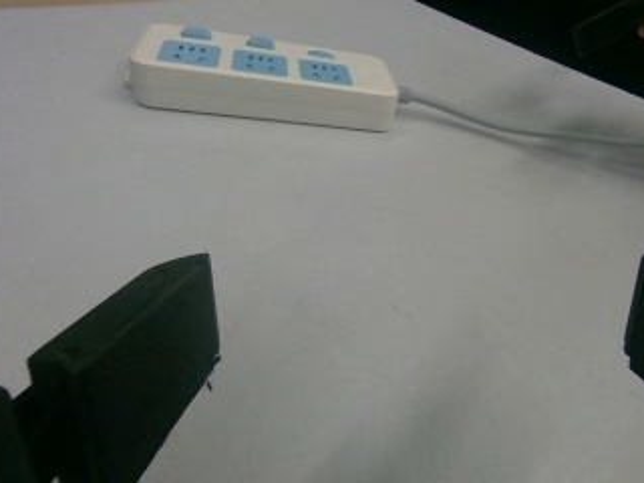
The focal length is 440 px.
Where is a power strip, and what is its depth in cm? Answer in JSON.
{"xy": [262, 77], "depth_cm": 26.6}
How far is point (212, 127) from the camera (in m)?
0.265
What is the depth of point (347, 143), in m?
0.286
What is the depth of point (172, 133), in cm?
25.2
